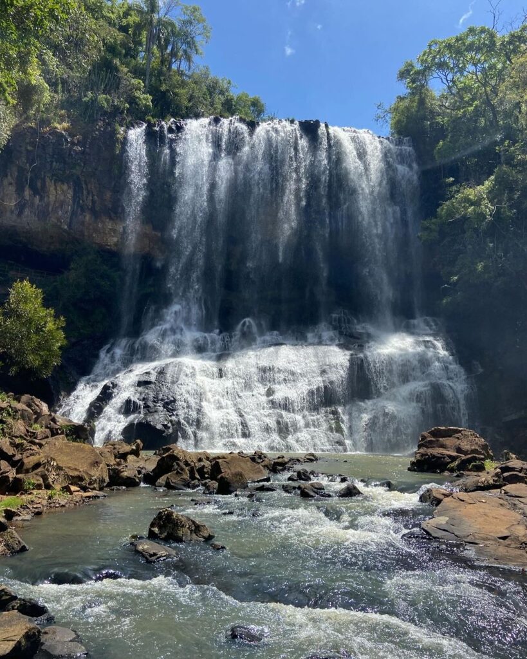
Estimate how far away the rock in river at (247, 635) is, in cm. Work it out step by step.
Opposite edges: (229, 632), (262, 638)
Real size ≈ 36.1 cm
Size in the image = √((262 − 229)² + (638 − 632)²) = 34 px
Focal length ≈ 500 px
Depth = focal length × real size ÷ size in the image = 500 × 36.1 ÷ 34 = 530.9 cm
